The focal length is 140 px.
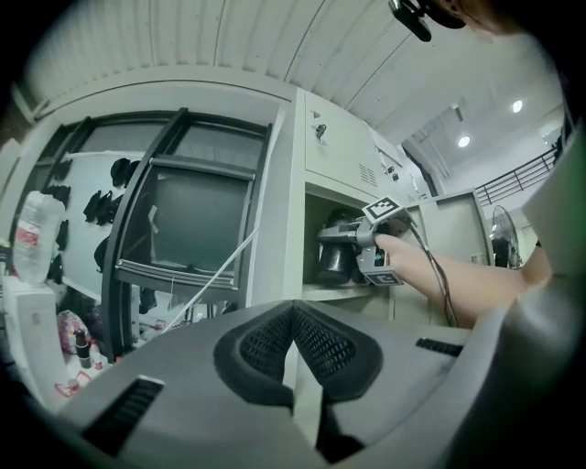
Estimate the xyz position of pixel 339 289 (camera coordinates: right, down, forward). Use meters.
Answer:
(0.114, 0.137, 0.317)

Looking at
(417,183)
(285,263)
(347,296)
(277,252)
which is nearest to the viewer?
(285,263)

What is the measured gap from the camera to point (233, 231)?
94.5 centimetres

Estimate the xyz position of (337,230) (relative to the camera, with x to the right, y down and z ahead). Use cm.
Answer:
(9.5, -0.6, 28.7)

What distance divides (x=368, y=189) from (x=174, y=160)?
1324 mm

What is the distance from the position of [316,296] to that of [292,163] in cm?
28.3

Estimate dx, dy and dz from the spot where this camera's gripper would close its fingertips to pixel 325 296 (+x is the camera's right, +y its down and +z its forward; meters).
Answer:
(0.064, 0.085, 0.174)

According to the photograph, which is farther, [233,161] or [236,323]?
[233,161]

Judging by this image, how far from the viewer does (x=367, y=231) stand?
0.229 metres

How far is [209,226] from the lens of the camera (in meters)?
0.901

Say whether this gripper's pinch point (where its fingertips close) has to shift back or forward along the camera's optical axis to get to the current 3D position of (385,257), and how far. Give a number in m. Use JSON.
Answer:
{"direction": "forward", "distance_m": 0.095}

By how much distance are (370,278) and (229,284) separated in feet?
2.699

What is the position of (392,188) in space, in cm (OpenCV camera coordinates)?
(36.1, -16.4, 42.6)

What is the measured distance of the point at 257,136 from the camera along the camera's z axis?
1.322m

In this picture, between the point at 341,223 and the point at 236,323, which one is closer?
the point at 236,323

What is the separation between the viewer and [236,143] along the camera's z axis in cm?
121.9

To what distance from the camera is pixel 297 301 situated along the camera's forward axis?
0.103 metres

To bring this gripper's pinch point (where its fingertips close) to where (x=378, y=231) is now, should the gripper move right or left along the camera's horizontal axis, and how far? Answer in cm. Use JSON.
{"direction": "right", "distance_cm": 15.7}

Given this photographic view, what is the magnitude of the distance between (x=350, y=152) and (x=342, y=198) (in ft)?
0.592

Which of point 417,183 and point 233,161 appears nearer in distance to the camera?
point 417,183

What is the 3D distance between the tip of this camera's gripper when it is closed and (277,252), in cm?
15.4

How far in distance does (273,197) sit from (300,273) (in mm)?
253

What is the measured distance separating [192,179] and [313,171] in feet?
3.612

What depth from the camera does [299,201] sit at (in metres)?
0.251

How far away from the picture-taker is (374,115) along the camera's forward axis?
131.8cm

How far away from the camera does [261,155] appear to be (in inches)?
47.62

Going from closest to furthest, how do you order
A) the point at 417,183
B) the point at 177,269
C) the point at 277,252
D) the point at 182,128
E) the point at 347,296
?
1. the point at 277,252
2. the point at 347,296
3. the point at 417,183
4. the point at 177,269
5. the point at 182,128
